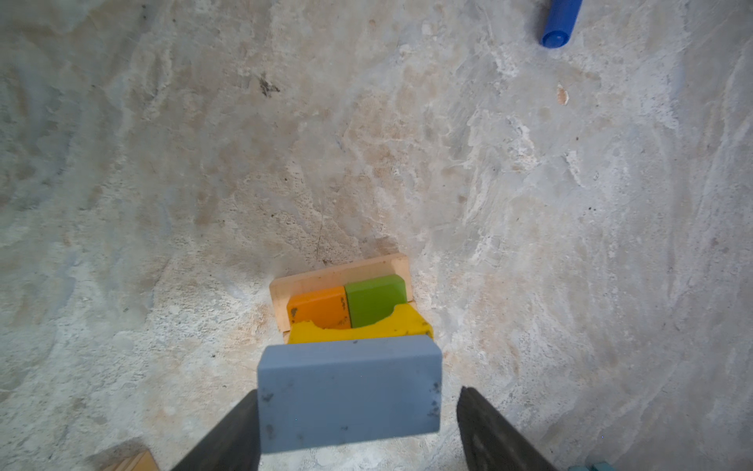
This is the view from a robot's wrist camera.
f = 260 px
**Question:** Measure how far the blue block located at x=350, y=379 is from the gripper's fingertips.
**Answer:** 1.6 centimetres

